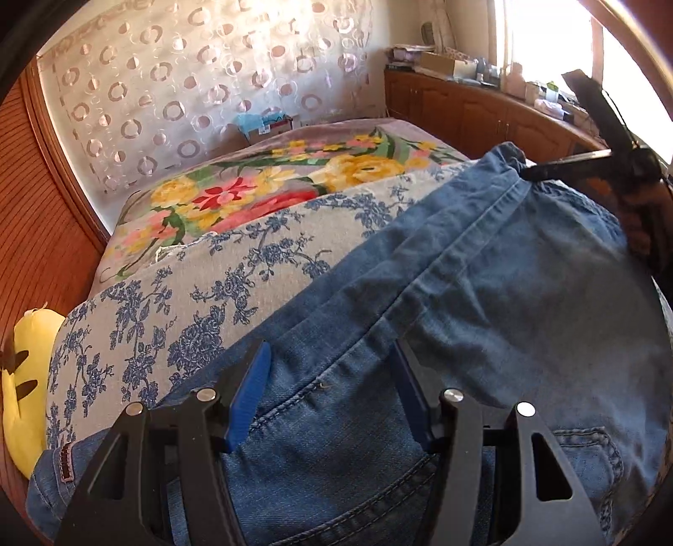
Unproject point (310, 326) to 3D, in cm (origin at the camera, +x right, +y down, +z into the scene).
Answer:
(-1.0, 2.3, 13.3)

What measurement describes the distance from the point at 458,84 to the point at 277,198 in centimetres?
126.5

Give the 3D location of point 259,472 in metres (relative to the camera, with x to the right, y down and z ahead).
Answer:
(-0.032, 0.086, 0.091)

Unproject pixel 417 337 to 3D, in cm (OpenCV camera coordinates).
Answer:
(4.4, 2.8, 12.4)

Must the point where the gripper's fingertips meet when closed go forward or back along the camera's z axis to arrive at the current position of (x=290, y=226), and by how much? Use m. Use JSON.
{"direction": "forward", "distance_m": 0.071}

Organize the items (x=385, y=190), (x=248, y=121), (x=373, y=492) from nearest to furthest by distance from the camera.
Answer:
(x=373, y=492) → (x=385, y=190) → (x=248, y=121)

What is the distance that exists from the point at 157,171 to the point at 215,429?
1.88 m

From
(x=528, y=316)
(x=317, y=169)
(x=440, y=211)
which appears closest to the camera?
(x=528, y=316)

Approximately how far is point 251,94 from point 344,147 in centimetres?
95.3

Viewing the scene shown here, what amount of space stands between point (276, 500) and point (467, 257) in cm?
17.3

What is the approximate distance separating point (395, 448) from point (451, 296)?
87 millimetres

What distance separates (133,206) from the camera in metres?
0.80

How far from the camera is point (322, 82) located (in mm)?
1375

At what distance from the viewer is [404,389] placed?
8.7 centimetres

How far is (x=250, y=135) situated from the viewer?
1.35 m

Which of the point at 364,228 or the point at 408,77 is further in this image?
the point at 408,77

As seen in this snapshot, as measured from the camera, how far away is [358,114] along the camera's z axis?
162.6cm

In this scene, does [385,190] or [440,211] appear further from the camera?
[385,190]

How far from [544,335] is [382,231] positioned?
0.13 meters

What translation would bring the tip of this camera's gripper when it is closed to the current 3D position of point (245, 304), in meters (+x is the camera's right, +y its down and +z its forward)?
(-0.053, -0.020, 0.029)

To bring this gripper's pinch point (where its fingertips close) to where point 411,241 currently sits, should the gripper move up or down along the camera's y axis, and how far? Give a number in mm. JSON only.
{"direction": "up", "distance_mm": 60}

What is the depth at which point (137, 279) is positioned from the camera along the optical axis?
18.5 cm

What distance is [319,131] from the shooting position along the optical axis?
3.294 ft

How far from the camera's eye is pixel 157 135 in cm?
117.9

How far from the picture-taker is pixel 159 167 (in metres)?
1.34

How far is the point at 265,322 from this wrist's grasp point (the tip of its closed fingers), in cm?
4.0

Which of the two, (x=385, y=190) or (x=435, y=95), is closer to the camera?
(x=385, y=190)
